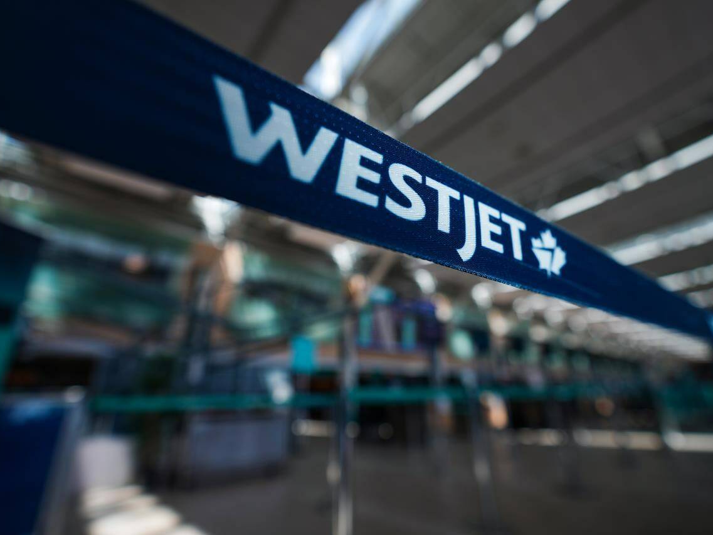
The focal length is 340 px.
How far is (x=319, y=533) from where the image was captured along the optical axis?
4149 mm

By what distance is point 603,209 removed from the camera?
9177 millimetres

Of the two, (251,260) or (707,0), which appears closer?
(707,0)

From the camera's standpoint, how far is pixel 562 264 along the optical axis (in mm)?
1660

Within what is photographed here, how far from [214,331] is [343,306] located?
6812 mm

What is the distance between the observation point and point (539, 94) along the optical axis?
19.6 ft

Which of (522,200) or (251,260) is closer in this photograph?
(522,200)

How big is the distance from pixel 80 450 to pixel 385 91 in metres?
8.76

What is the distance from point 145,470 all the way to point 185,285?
5.56 meters

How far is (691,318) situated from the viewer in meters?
3.23

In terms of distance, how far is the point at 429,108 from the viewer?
6619mm

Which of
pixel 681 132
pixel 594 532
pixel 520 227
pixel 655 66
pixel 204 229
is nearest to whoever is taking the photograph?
pixel 520 227

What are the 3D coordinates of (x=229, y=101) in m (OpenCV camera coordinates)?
(-0.31, -0.41, 0.84)

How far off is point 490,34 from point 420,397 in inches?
234

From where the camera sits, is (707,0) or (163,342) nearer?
(707,0)

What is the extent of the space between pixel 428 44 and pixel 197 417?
8.50 meters

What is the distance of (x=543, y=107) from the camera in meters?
6.23

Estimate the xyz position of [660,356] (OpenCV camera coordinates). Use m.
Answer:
(20.33, 5.95, 22.24)

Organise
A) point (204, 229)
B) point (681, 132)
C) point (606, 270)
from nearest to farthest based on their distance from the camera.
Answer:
point (606, 270), point (681, 132), point (204, 229)

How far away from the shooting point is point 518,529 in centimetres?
420

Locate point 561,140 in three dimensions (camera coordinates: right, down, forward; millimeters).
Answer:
(4278, -2654, 6981)

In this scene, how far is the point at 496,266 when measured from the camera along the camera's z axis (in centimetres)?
130

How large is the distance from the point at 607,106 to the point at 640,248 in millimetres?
7800
